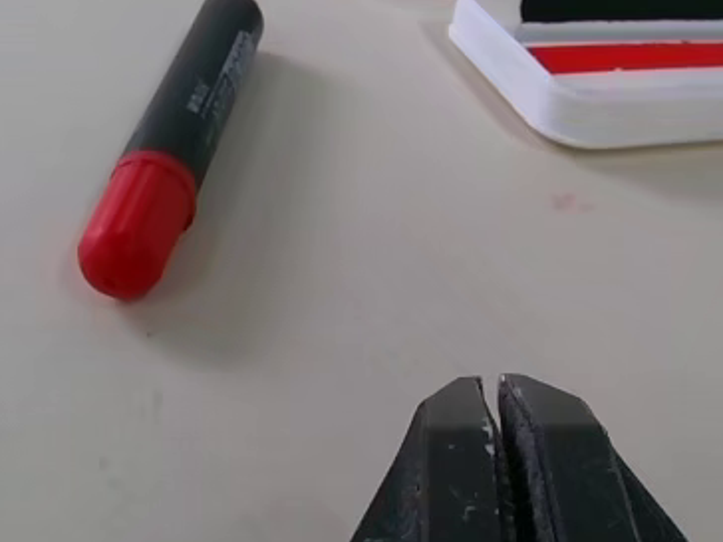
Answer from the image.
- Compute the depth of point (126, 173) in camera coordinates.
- Roughly 0.168 meters
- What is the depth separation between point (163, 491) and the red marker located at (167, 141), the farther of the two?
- Roughly 0.050 meters
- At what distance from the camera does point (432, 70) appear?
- Roughly 0.258 meters
